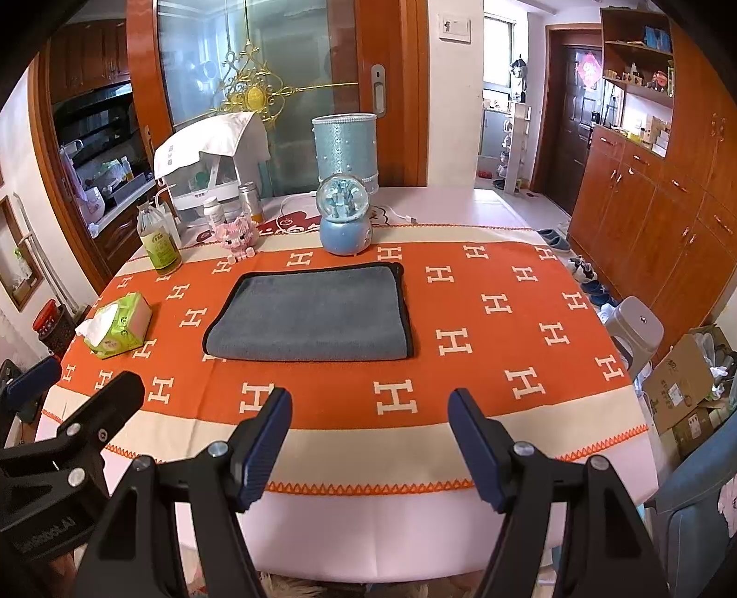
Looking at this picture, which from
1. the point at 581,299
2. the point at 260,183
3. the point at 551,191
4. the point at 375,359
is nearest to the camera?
the point at 375,359

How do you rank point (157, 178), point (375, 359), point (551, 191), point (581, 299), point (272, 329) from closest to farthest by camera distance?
point (375, 359) → point (272, 329) → point (581, 299) → point (157, 178) → point (551, 191)

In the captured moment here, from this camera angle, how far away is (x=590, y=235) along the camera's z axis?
5.248 ft

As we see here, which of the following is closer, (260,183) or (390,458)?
(390,458)

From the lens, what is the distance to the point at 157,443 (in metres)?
0.268

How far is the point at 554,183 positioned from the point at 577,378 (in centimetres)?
320.6

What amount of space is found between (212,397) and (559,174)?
11.424ft

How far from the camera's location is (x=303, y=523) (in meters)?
0.215

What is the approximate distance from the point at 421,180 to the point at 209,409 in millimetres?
809

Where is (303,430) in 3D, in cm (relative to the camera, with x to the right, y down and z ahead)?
(-7.6, 15.1, 29.7)

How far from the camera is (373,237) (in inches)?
23.25

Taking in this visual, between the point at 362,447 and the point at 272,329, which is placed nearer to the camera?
the point at 362,447

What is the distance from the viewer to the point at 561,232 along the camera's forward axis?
2.044 meters

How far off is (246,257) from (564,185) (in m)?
3.200

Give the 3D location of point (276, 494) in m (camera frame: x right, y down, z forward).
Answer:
(-0.100, 0.207, 0.238)

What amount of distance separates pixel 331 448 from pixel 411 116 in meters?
0.808

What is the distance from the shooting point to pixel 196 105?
2.024ft

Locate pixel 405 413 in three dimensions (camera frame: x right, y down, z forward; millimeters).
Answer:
(43, 133, 308)

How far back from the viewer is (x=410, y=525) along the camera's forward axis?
0.213 m

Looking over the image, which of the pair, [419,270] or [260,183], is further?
[260,183]

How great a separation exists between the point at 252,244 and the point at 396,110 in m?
0.542

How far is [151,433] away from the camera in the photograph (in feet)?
0.909

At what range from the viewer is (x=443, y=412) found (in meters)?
0.305
